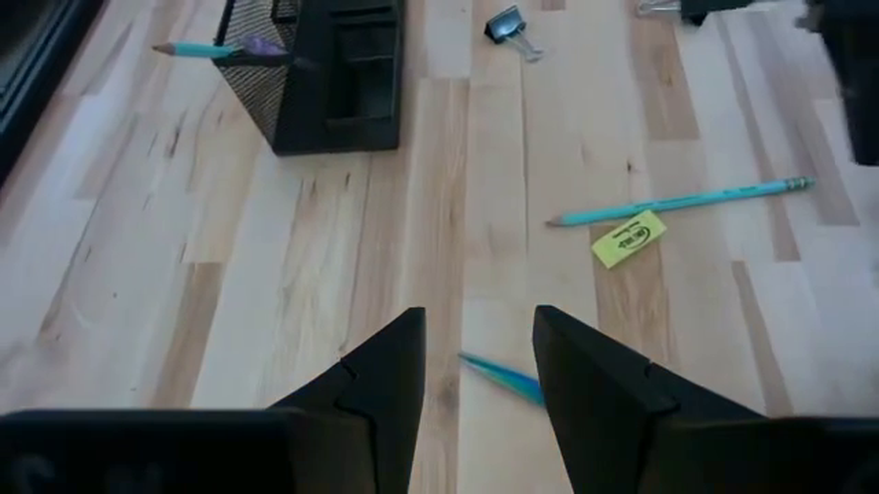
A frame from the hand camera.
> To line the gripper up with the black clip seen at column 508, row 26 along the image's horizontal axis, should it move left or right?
Right.
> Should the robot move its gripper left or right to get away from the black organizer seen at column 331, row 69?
Right.
